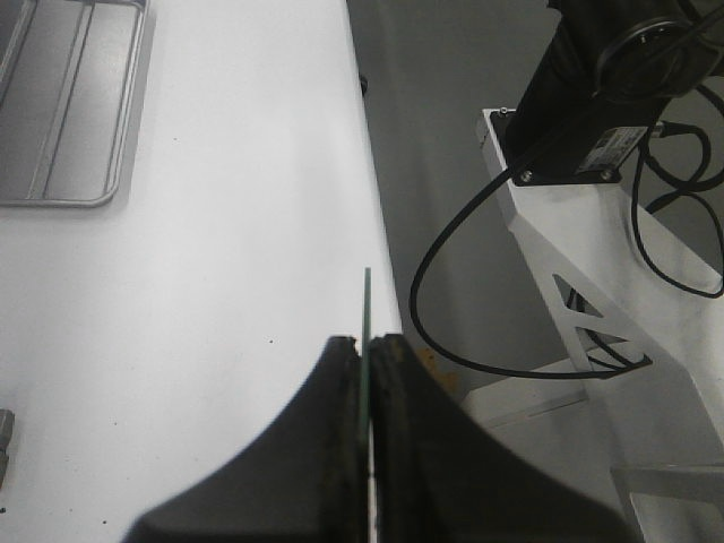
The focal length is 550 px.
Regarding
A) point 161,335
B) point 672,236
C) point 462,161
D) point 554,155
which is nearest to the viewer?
point 161,335

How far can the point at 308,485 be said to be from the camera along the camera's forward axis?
0.207 ft

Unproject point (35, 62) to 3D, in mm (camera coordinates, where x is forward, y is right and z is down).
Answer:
(432, -253, -142)

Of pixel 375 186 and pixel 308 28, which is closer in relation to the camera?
pixel 375 186

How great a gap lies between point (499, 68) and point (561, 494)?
1.728m

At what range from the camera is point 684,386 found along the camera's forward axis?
451 millimetres

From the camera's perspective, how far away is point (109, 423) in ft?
0.980

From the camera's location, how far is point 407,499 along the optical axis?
7.2 cm

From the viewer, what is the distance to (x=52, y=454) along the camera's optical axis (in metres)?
0.287

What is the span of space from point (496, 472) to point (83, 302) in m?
0.323

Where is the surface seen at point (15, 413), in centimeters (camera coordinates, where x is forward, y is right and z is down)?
(29.4, -18.3, 8.8)

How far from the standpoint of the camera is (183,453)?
0.297 m

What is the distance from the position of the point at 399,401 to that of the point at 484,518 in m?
0.036

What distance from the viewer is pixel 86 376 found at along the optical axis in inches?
12.23

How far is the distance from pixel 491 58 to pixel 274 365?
1549 mm

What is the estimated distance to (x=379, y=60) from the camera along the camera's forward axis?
1588 millimetres

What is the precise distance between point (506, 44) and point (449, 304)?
94.6cm

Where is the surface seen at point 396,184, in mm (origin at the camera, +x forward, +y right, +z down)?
(1348, 82, -149)

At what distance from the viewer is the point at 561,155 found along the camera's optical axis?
16.51 inches

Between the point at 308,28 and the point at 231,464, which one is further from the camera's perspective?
the point at 308,28

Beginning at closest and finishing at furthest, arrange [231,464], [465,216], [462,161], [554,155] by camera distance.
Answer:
1. [231,464]
2. [465,216]
3. [554,155]
4. [462,161]

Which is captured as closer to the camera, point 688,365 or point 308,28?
point 688,365
